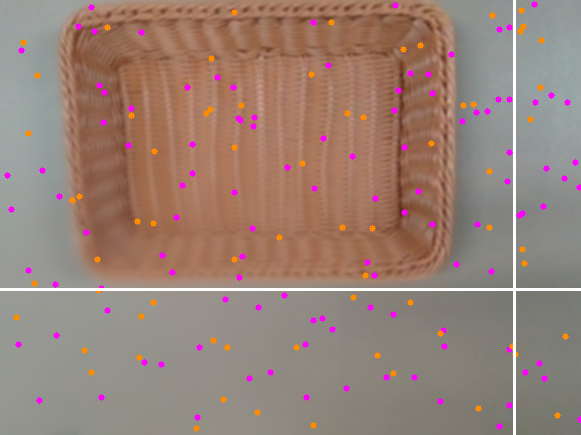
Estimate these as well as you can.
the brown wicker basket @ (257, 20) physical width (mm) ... 243
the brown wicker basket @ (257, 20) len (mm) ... 346
